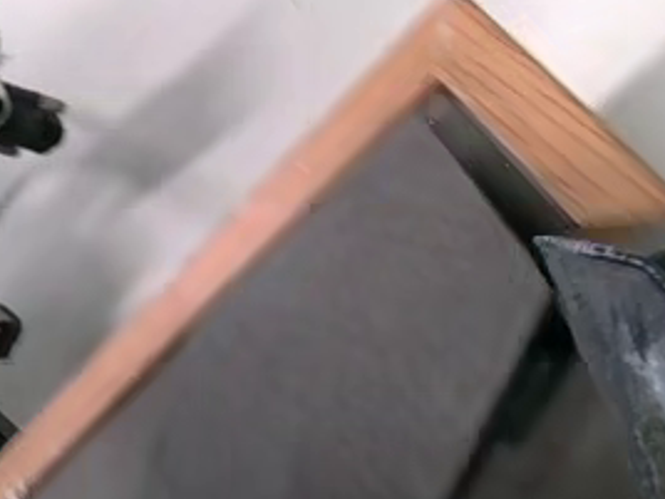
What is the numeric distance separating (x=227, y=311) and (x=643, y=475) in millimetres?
70

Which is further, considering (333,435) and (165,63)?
(165,63)

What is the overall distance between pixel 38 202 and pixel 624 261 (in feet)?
0.79

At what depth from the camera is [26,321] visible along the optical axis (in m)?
0.27

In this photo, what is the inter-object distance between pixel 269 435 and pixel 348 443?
0.55 inches

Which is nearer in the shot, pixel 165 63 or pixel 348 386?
pixel 348 386

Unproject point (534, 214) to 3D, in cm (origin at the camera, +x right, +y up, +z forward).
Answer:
(2.3, 0.4, 12.1)

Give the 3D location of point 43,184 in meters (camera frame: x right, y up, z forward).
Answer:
(-0.091, 0.021, 0.303)

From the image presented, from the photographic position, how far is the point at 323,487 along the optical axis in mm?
130

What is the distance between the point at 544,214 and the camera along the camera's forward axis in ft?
0.39

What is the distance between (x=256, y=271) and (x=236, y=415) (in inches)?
0.84

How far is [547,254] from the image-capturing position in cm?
11.2

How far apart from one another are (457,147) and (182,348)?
50 mm

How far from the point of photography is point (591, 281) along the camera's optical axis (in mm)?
99

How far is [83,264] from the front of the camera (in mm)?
278

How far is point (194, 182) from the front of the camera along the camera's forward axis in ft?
0.93

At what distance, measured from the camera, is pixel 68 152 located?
1.013ft

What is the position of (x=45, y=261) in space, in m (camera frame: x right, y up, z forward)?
(-0.085, -0.003, 0.283)

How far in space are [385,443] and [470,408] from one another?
0.01 meters

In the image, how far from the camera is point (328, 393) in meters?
0.14
